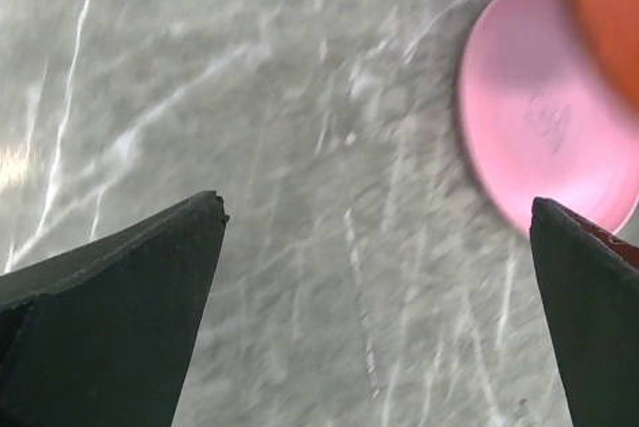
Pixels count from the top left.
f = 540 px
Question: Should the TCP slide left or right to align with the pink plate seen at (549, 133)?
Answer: I'm going with right.

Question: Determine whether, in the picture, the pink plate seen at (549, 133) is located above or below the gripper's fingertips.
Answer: In the picture, the pink plate seen at (549, 133) is above the gripper's fingertips.

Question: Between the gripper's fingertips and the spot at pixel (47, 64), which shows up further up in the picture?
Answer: In the picture, the spot at pixel (47, 64) appears further up.

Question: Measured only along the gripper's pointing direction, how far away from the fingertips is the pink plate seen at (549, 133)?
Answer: Looks like 18.6 centimetres.

